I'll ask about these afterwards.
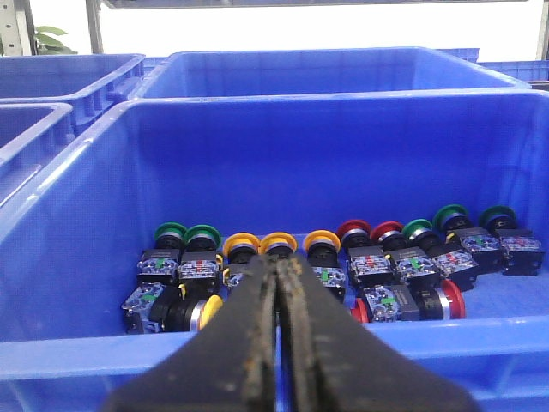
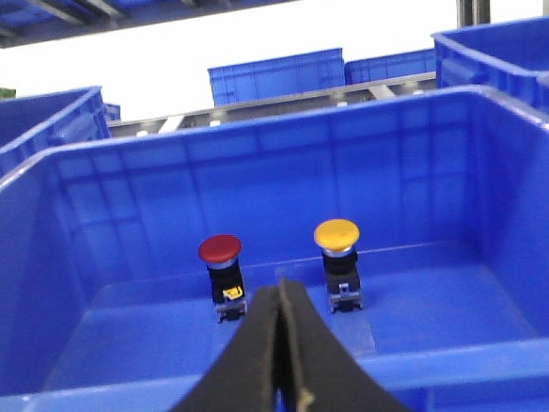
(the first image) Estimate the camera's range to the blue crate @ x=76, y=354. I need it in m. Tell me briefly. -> It's 0.140 m away.
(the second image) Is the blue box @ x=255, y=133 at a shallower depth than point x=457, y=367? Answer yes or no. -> no
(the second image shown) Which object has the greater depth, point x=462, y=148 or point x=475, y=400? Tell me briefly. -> Point x=462, y=148 is the more distant one.
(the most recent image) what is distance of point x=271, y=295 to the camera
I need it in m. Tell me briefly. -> 0.105 m from the camera.
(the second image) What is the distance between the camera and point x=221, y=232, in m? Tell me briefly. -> Roughly 0.488 m from the viewpoint.
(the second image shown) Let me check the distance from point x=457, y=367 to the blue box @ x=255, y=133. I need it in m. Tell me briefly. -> ~0.316 m
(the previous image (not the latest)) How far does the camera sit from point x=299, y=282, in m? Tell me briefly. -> Close to 0.102 m.
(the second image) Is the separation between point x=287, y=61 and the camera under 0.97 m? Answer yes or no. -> no
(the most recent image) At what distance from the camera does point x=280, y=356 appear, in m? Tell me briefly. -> 0.095 m.
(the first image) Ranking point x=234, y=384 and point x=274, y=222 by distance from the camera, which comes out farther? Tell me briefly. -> Point x=274, y=222 is farther.
